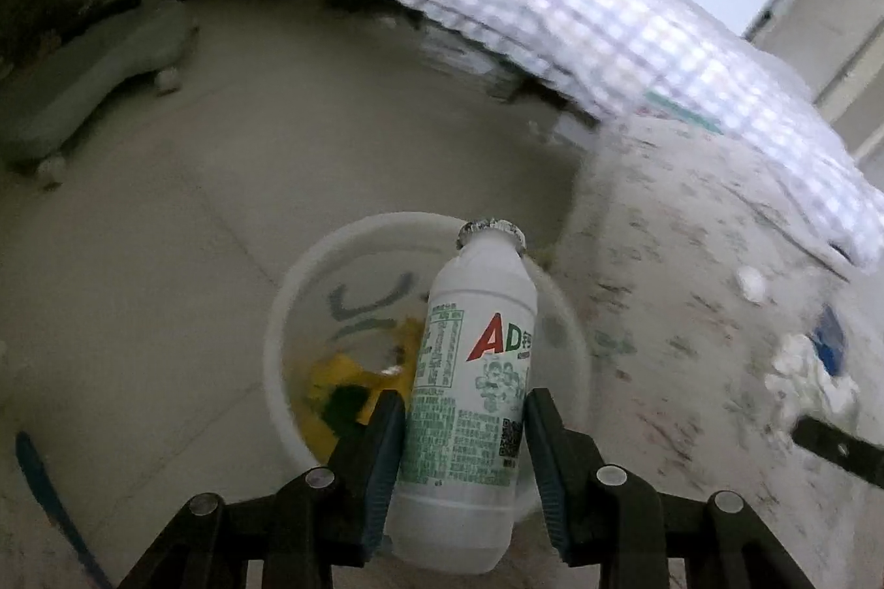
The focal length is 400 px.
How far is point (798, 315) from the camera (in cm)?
33.1
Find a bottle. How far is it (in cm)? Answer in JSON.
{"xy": [452, 516], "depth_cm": 9.7}
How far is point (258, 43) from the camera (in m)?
0.726
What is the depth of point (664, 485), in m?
0.191
